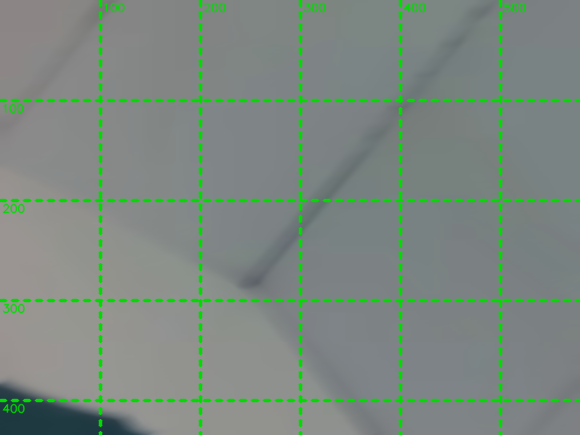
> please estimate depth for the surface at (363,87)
It's about 48.3 inches away.
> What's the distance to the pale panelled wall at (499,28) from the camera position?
About 48.5 inches from the camera.
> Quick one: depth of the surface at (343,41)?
About 46.3 inches from the camera.
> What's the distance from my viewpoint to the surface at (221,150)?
Around 46.2 inches.
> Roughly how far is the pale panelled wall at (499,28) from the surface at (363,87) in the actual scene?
It's about 6.5 inches.
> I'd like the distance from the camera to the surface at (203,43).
Around 42.8 inches.
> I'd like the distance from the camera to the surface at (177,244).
I'd say 47.9 inches.
